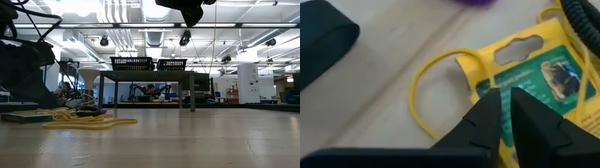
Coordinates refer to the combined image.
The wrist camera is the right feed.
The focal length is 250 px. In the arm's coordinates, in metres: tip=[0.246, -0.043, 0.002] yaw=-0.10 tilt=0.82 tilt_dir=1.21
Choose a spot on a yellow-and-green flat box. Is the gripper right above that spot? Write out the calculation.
Yellow-and-green flat box: pixel (550, 85)
Going straight down, the gripper lands at: (493, 106)
Offset right in the image ~ 0.028 m
Offset up in the image ~ 0.010 m
Image right, in the arm's axes = (cos(yaw), sin(yaw)) = (cos(-0.10), sin(-0.10)) = (0.995, -0.100)
Image up, in the arm's axes = (-sin(yaw), cos(yaw)) = (0.100, 0.995)
Move = offset right * image right + offset up * image up = 0.028 * (0.995, -0.100) + 0.010 * (0.100, 0.995) = (0.029, 0.007) m
Goal = tip + move = (0.246, -0.043) + (0.029, 0.007) = (0.275, -0.036) m
Length of the move = sqrt(0.029**2 + 0.007**2) = 0.030 m
Lined up (within 0.02 m)? 0.030 >= 0.02, so no
